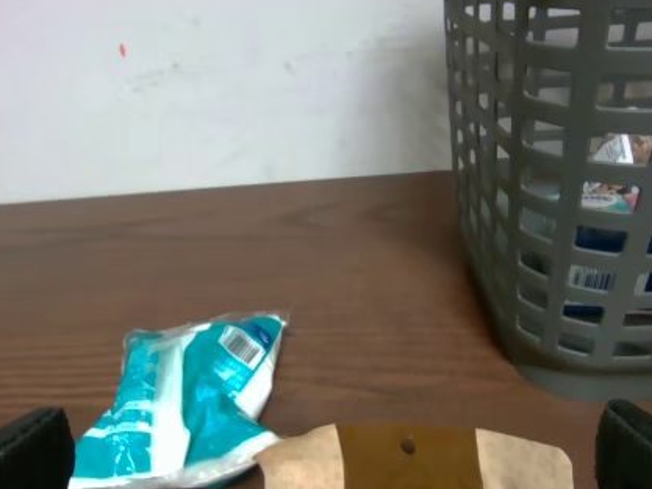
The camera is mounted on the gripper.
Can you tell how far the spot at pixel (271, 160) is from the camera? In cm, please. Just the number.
61.4

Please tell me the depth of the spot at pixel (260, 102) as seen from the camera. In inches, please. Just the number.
22.9

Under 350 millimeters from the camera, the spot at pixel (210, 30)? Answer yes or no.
No

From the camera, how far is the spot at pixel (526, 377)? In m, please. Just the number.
0.323

